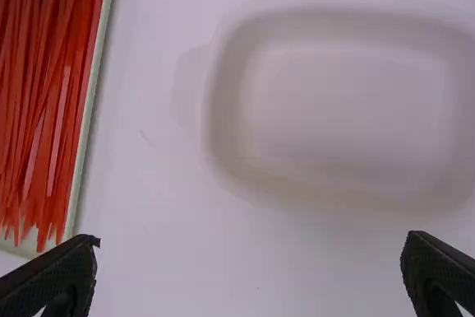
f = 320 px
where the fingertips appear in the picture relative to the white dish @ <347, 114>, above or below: below
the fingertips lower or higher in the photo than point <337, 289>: higher
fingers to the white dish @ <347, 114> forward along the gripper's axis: 157 mm
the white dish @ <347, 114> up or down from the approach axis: down
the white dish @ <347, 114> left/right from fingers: 73 mm right
